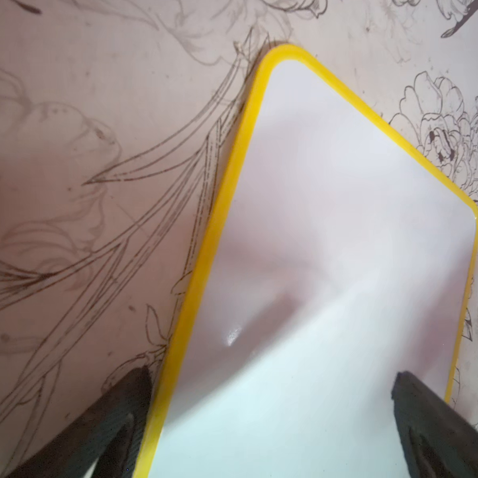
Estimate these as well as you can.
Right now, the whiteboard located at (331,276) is 0.058 meters from the gripper tips.
